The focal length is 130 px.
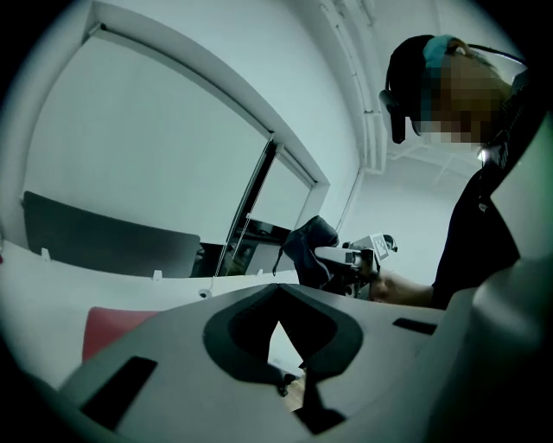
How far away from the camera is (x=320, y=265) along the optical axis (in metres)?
0.21

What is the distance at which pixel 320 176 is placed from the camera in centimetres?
96.7

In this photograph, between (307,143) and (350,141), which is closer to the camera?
(307,143)

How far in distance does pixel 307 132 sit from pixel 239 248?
0.82 m

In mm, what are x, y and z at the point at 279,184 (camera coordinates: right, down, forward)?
(19, -240, 848)

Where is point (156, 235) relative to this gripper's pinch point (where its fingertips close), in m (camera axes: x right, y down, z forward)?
(-0.445, 0.001, 0.267)

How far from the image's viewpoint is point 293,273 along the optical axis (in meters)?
1.08

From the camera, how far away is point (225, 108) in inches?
17.21

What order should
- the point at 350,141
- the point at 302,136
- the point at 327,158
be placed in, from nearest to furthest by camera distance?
1. the point at 302,136
2. the point at 327,158
3. the point at 350,141

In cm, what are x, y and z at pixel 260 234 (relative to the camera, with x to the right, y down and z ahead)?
(-11.3, 9.8, 90.7)

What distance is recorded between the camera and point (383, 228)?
146.4cm

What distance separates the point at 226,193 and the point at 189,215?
201mm

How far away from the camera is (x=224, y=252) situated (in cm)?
75.0

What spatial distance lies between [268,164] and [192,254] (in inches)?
24.40

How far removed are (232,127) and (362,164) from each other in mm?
1828

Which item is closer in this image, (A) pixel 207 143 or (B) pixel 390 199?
(A) pixel 207 143

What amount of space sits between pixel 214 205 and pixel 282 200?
47.9cm

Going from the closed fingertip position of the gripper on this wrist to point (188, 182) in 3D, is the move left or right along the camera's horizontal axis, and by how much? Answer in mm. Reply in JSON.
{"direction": "left", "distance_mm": 368}

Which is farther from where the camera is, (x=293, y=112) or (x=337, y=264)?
(x=293, y=112)

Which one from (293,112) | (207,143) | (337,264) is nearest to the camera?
(337,264)

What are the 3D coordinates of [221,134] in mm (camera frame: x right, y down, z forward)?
(-236, -371, 477)

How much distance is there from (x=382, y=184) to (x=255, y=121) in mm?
1898

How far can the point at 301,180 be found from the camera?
3.268 feet

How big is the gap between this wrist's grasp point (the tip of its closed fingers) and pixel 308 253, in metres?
0.12

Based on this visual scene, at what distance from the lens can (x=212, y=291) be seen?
529 mm

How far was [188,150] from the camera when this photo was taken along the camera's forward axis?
41.8 centimetres

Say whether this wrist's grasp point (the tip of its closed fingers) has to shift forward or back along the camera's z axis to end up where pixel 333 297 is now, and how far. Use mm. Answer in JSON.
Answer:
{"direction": "back", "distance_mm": 33}
